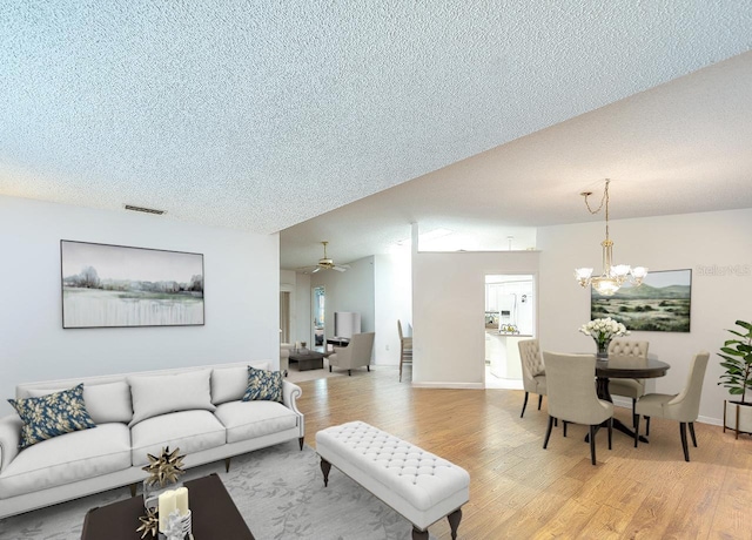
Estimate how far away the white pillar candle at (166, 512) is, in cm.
170.6
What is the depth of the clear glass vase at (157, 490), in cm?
187.0
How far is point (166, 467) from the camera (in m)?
1.835
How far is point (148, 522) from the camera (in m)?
1.753
